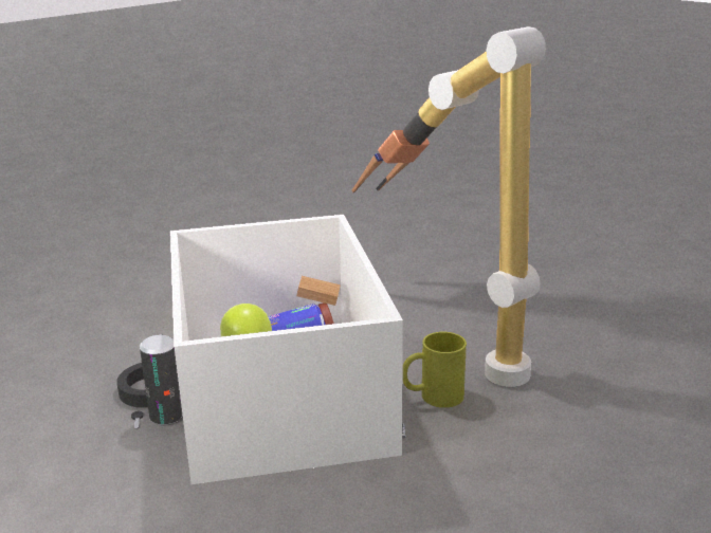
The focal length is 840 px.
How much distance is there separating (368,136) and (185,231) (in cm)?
137.3

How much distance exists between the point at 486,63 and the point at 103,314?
2.866 ft

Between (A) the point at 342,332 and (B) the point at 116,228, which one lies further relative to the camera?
(B) the point at 116,228

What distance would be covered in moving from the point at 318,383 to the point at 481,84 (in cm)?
51.7

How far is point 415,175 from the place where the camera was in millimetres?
2352

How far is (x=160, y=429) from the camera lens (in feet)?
4.187

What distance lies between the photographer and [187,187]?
2.294 meters

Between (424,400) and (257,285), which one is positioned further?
(257,285)

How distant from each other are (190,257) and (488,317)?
0.561 meters

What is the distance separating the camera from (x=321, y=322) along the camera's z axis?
1.387m

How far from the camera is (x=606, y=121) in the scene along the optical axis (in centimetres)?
281.4

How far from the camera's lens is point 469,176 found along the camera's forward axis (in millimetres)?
2334

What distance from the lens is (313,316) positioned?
1390mm

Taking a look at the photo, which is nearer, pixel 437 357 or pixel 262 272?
pixel 437 357

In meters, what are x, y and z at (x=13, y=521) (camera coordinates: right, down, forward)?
(-0.450, 0.336, 1.094)

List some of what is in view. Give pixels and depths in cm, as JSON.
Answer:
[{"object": "block", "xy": [317, 290], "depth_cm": 141.4}, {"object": "can", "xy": [161, 380], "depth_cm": 124.8}, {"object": "mug", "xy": [440, 369], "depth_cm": 129.3}]

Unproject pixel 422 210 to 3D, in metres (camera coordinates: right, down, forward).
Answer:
(0.166, -0.138, 2.098)

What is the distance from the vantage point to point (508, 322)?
4.384 feet
